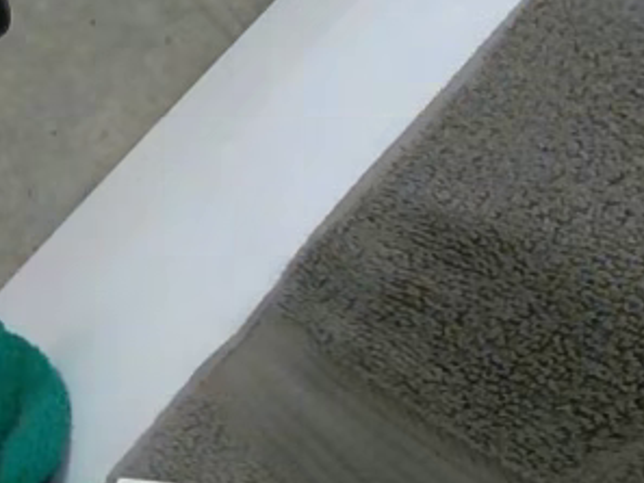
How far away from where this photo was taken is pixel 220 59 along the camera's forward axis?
25.96 inches

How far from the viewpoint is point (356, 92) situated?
40.6cm

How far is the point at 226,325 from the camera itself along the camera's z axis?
1.074 feet

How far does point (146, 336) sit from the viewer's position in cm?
37.0

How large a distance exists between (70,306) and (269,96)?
0.165 m

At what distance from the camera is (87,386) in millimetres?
376

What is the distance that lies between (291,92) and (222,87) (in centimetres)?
13.2

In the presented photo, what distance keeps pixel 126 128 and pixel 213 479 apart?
0.439 metres

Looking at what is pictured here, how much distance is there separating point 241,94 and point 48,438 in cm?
27.5

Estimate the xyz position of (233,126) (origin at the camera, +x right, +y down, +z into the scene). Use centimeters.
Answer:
(-5.3, -6.8, 50.1)

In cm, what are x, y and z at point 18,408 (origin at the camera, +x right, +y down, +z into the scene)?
(-12.6, 6.9, 35.1)

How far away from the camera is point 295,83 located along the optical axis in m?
0.476

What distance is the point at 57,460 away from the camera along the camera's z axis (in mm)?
328

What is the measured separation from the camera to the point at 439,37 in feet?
1.263

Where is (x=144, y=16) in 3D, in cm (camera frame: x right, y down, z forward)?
(-13.4, -17.0, 63.4)

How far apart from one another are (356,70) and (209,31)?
265 millimetres

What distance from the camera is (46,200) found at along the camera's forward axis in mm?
628

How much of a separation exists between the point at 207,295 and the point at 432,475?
0.180 metres
